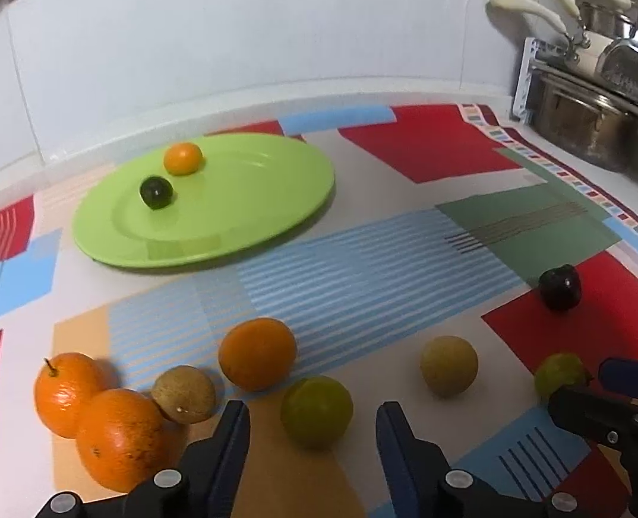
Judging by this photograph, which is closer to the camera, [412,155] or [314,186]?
[314,186]

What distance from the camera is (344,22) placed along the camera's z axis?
0.386 meters

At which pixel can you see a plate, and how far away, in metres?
(221, 223), 0.260 metres

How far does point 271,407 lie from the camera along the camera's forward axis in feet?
0.493

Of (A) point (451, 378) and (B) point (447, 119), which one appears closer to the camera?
(A) point (451, 378)

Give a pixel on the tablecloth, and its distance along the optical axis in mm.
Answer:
(411, 141), 408 mm

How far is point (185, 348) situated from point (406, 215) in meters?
0.188

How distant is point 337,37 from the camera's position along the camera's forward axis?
1.301ft

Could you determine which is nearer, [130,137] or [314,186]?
[314,186]

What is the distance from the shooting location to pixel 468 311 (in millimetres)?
198

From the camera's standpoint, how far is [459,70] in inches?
19.49

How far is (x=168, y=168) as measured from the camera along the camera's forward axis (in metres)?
0.319

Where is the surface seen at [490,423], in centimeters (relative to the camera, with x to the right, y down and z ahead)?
(8.0, 7.3, 14.1)

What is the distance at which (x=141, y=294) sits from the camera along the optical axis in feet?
0.684

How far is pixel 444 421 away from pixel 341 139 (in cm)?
33.7

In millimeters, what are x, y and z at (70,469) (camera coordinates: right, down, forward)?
(-115, 91, 117)

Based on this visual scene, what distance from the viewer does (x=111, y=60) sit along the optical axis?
0.300m

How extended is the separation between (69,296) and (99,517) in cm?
19.9

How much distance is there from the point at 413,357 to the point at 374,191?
0.171m
